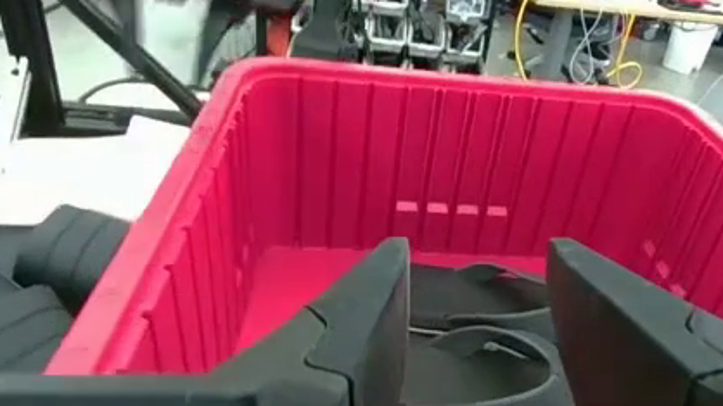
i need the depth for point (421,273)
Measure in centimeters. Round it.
Judging by eye, point (421,273) is 56 centimeters from the camera.

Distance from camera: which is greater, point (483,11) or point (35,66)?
Of point (483,11) and point (35,66), the one sitting further away is point (483,11).

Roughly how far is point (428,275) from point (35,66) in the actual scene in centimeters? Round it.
In the real scene, point (428,275) and point (35,66) are separated by 54 centimeters, point to point.

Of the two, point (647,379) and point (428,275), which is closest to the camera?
Of point (428,275) and point (647,379), the one nearer the lens is point (647,379).

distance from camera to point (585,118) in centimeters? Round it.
Point (585,118) sits 52 centimeters from the camera.

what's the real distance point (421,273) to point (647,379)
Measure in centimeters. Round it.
A string stretched from point (421,273) to point (647,379) would measure 50 centimeters.

